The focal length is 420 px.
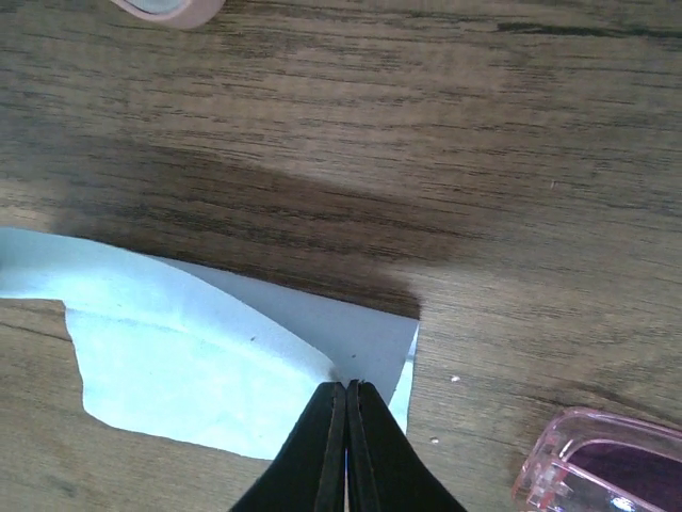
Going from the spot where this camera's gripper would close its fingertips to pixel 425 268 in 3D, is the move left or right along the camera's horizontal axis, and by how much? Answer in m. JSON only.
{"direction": "right", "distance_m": 0.024}

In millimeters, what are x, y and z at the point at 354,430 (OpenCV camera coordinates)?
(3, 30, 71)

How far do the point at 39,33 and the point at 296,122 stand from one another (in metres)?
0.085

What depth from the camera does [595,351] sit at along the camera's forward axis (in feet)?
0.400

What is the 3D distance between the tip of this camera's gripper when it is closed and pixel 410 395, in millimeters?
53

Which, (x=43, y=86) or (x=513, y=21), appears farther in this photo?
(x=43, y=86)

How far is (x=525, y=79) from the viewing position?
4.03 inches

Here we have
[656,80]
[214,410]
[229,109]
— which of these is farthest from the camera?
[214,410]

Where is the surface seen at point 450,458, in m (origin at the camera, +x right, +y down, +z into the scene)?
(0.040, 0.072, 0.147)

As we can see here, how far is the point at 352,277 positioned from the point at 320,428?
6.6 cm

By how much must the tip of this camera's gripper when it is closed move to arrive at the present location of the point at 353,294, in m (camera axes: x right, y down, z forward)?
(0.003, -0.022, 0.038)

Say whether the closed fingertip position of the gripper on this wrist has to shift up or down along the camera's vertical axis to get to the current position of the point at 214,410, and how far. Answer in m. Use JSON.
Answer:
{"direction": "down", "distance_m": 0.026}

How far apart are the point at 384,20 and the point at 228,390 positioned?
132mm

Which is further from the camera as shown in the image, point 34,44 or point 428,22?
point 34,44

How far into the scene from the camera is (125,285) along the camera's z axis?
0.421 ft

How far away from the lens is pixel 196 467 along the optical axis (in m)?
0.178

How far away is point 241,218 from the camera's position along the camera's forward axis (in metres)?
0.133

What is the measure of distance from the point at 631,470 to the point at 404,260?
0.092 m

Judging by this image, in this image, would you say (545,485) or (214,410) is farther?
(214,410)

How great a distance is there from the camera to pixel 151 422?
173 millimetres

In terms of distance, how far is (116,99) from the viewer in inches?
5.05

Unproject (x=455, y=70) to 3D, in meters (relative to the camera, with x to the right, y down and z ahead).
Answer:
(0.030, -0.047, 0.105)

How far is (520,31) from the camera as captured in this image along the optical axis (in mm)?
99

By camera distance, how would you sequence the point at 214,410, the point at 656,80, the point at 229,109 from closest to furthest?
the point at 656,80, the point at 229,109, the point at 214,410

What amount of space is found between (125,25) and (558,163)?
128 millimetres

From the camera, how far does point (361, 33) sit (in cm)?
10.7

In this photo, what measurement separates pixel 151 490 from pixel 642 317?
0.684 ft
